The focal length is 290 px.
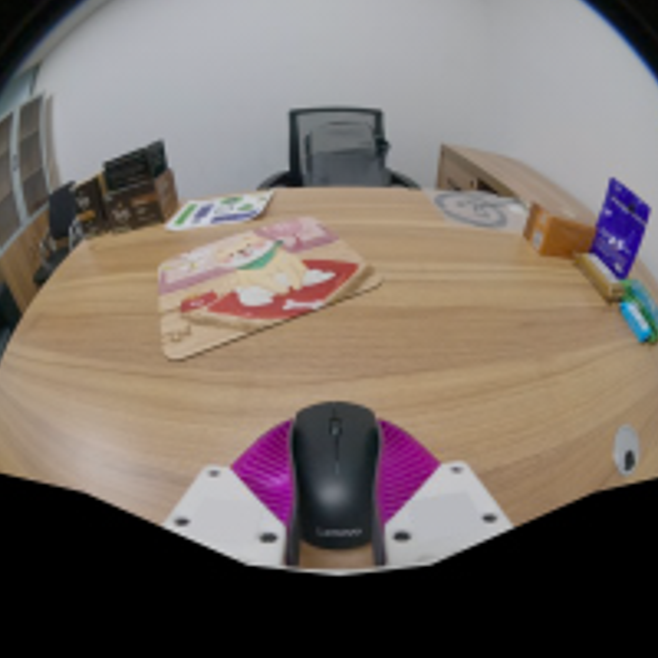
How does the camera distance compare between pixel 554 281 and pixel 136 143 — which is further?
pixel 136 143

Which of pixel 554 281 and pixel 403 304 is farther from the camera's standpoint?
pixel 554 281

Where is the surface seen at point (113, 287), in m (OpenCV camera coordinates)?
(-0.328, -0.057, 0.341)

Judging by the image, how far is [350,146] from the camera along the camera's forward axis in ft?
3.221

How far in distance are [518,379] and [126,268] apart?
1.813 ft

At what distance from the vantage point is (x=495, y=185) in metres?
0.729

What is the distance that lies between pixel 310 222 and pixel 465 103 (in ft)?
5.151

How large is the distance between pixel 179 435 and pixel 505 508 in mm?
263

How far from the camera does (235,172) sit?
1.493 meters

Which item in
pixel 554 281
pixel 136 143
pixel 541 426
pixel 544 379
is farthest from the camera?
pixel 136 143

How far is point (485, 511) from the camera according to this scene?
6.7 centimetres

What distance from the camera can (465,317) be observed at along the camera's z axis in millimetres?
289

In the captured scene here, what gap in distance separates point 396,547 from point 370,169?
1167mm

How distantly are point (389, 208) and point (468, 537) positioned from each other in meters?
0.509

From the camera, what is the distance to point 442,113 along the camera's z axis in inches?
47.57

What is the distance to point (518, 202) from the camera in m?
0.556

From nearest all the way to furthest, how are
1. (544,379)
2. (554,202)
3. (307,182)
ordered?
(544,379) → (554,202) → (307,182)

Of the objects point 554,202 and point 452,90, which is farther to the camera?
point 452,90

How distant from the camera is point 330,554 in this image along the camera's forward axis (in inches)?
5.69

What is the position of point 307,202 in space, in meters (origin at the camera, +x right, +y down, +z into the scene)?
(-0.041, -0.235, 0.501)

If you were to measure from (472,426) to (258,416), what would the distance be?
0.173 metres

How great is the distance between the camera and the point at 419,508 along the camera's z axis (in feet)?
0.252

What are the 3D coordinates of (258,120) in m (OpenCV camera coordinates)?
(-0.413, -1.165, 1.266)
